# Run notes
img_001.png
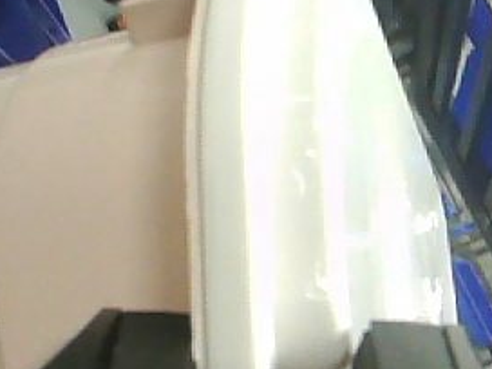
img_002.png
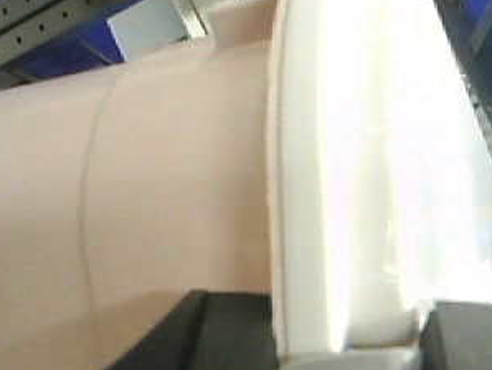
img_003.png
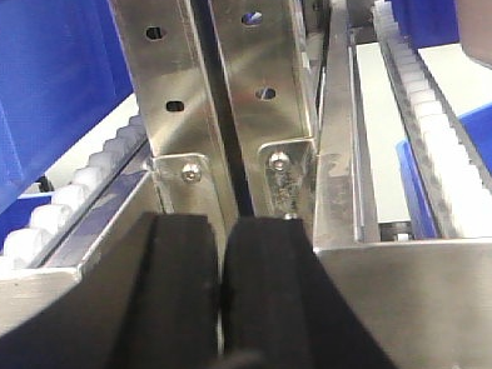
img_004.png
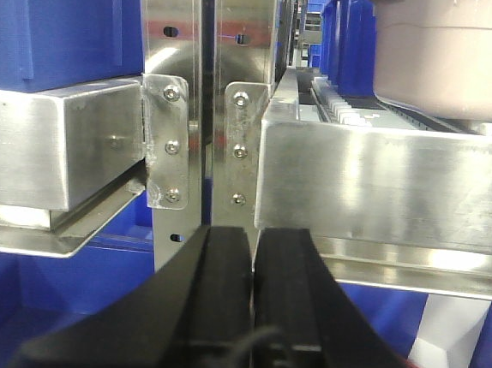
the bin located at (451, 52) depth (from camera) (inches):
17.0
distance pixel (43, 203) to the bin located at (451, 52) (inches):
15.8
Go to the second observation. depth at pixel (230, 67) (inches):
5.1
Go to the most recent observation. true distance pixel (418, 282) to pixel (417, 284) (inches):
0.1
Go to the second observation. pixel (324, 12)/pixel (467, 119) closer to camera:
pixel (324, 12)
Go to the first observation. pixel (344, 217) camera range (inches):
4.5
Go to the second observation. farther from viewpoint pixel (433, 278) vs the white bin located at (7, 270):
white bin located at (7, 270)
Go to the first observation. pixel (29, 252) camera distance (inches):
5.1
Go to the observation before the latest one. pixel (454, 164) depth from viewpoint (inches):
16.3
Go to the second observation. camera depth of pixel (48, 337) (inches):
5.0
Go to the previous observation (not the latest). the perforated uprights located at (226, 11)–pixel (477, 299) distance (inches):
7.8
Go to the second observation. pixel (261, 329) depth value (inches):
3.8
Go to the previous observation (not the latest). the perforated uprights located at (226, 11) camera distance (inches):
13.9
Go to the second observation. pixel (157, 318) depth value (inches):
4.7
